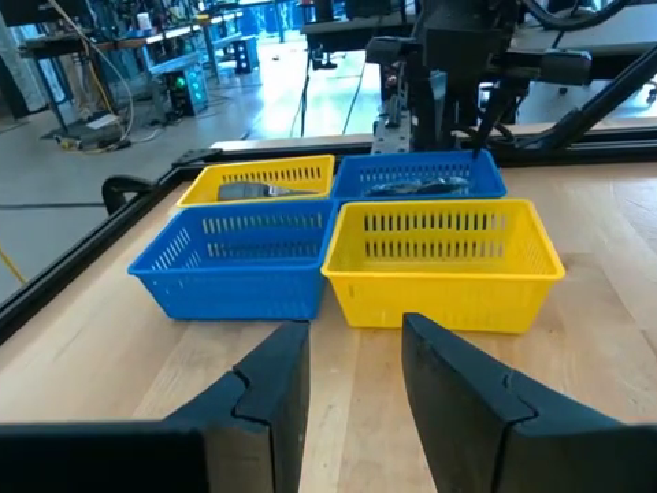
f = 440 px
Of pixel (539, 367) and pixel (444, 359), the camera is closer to pixel (444, 359).
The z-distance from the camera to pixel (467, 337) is 31 centimetres.
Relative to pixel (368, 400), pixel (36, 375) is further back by 5 centimetres.
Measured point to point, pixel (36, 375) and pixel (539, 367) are 36 centimetres apart.
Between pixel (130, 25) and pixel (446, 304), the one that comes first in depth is pixel (446, 304).
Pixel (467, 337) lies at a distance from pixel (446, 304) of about 3 centimetres.
